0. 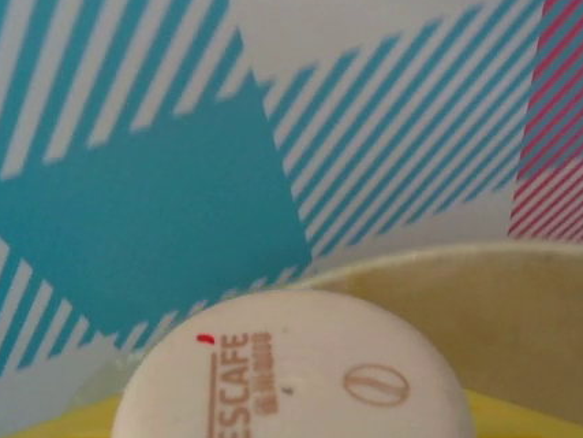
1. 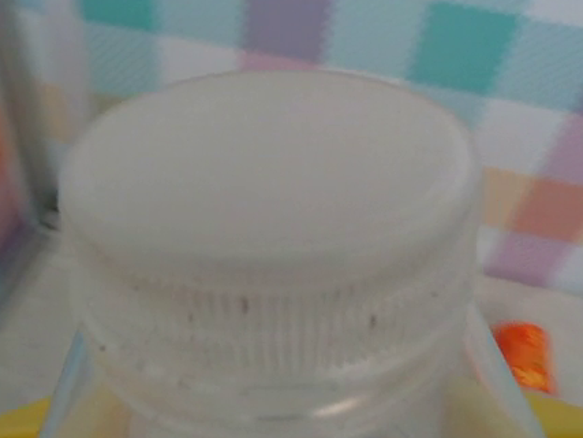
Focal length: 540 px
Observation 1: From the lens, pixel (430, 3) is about 492 mm away.
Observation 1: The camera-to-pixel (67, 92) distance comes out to 622 mm.
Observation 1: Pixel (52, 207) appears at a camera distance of 740 mm.
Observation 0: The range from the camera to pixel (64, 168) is 147 mm.
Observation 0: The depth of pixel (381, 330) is 73 mm.
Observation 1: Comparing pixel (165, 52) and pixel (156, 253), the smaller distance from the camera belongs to pixel (156, 253).
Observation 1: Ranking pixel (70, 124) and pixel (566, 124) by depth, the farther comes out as pixel (70, 124).
